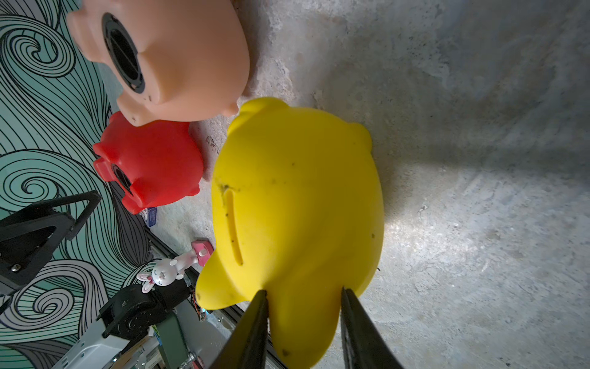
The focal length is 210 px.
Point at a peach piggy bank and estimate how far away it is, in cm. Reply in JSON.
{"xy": [173, 48], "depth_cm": 12.6}
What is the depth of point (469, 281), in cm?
13.2
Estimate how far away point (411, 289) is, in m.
0.16
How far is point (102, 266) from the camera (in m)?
0.60
